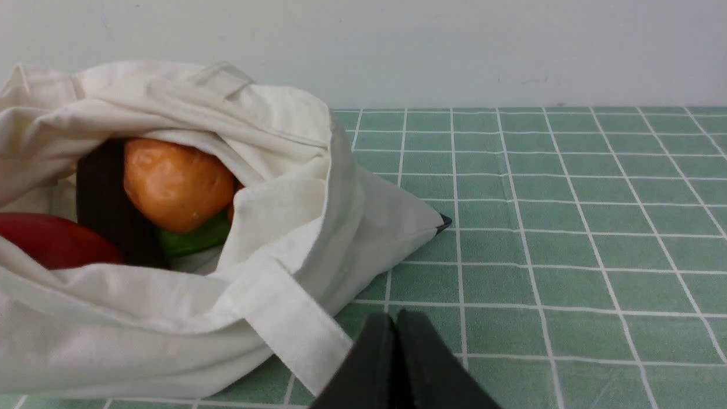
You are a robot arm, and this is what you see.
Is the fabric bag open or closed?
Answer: The bag is open, so some of what it holds can be seen.
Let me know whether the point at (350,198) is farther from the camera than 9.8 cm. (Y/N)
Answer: Y
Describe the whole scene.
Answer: A cream cloth bag lies on a green surface marked with a grid of white lines, with a pale wall behind it. Inside the bag are items that look like produce, including a round orange one, a red one, a long dark one and something green. The dark tip of a gripper shows at the bottom edge of the view.
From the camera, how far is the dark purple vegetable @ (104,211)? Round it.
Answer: roughly 28 cm
